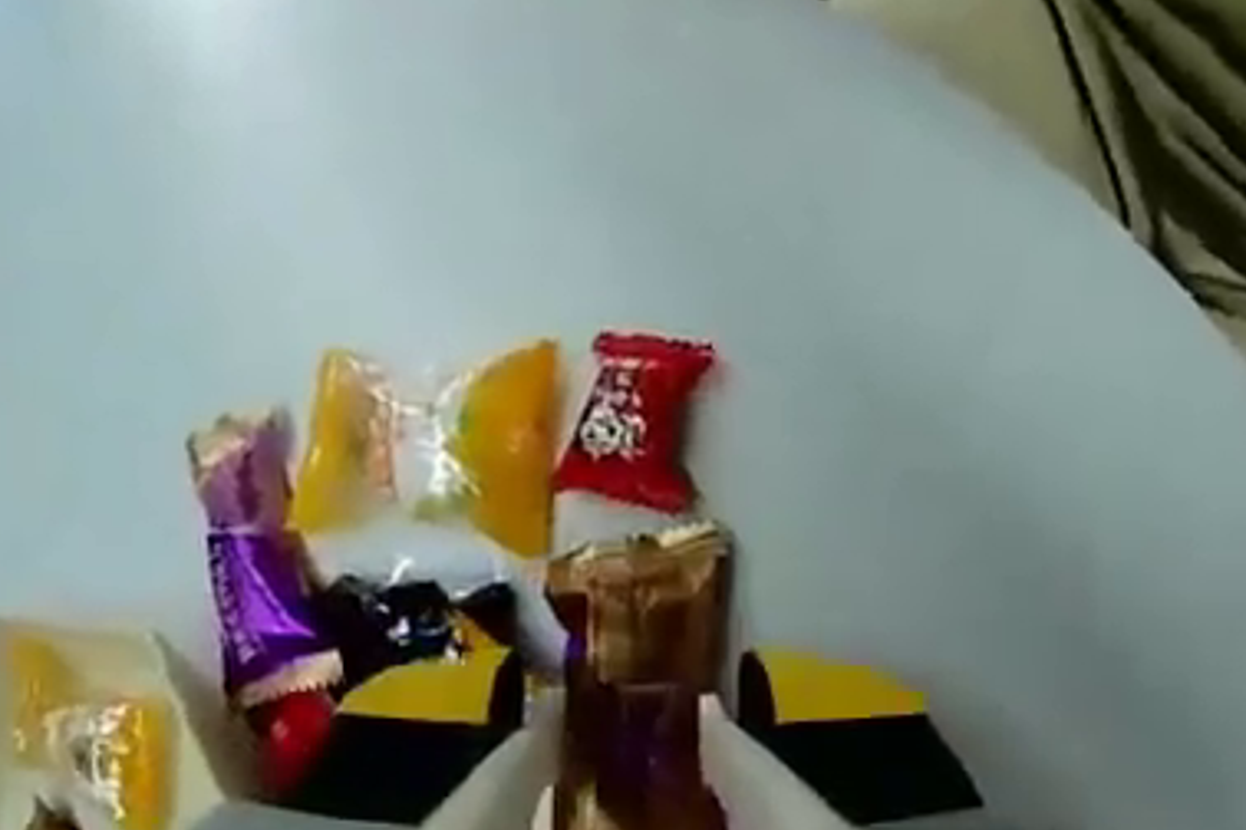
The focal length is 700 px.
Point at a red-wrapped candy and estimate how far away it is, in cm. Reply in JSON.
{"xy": [634, 410], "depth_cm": 15.8}
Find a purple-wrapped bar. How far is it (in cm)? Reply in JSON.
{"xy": [255, 587], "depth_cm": 15.3}
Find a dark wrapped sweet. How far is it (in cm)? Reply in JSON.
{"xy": [393, 620], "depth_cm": 15.3}
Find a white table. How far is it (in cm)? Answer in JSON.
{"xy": [937, 317], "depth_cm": 16.4}
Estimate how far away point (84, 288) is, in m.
0.24
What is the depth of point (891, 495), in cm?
14.9
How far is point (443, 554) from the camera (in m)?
0.16
